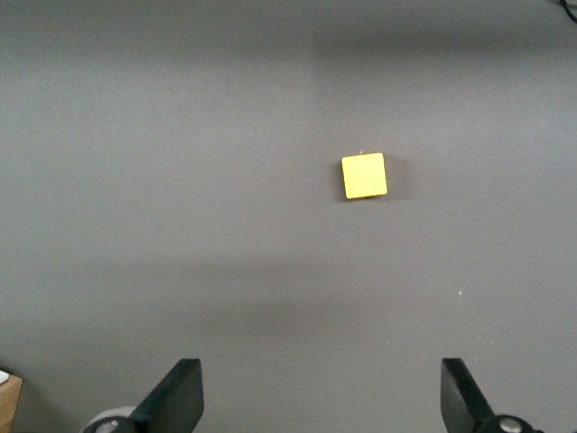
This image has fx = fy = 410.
1. What's the depth of the small yellow block at 364,174 in this frame?
[a] 177.8 cm [b] 49.9 cm [c] 94.2 cm [d] 26.5 cm
[b] 49.9 cm
2. Width across the small yellow block at 364,174, please.
[a] 4.9 cm [b] 6.9 cm
[a] 4.9 cm
